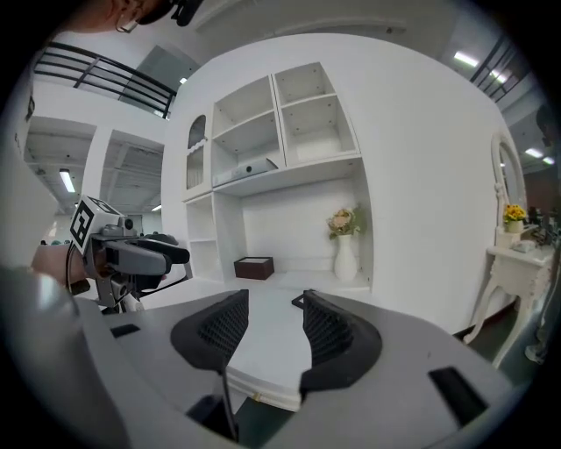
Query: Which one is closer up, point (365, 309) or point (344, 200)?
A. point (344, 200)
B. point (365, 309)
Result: B.
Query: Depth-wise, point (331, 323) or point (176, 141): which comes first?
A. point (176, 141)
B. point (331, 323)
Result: B.
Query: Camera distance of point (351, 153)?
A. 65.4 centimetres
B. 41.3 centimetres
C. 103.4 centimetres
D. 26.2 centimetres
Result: B.
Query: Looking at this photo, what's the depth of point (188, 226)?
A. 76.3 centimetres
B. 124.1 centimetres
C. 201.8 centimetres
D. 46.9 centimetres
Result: A.
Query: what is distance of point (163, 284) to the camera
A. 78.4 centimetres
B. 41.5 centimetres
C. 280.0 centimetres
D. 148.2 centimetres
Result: A.
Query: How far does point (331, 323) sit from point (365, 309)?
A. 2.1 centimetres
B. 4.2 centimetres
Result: A.
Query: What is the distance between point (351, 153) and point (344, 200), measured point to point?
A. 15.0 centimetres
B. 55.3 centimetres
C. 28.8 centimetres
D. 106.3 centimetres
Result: C.
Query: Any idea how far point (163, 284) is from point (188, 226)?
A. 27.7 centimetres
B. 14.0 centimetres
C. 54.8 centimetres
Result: C.
